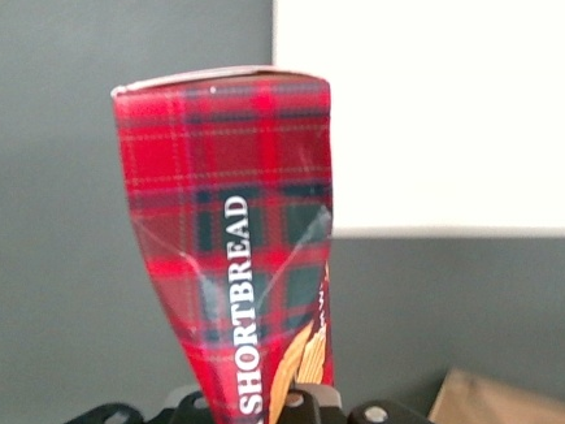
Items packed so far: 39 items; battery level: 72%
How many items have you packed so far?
I have packed 39 items so far.
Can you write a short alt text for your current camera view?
A red plaid shortbread box above a black gripper, against a grey background with a bright white area.
depth of the point at x=30, y=52
(Unit: inches) A rough figure will do.
16
What's the depth of the point at x=495, y=37 in this frame? (Unit: inches) A rough figure will do.
16
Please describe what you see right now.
I see a red tartan box labelled SHORTBREAD in white letters, with parts of a black gripper below it, a bright white area at the upper right and a brown object in the lower right corner.
I need the depth offset of the point at x=224, y=51 relative to the box at x=234, y=238, please. (Unit: inches) A rough figure will do.
12
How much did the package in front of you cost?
I can't tell what it cost from this photo.
The point at x=224, y=51 from the box at x=234, y=238, distance? (Unit: inches) A rough figure will do.
13
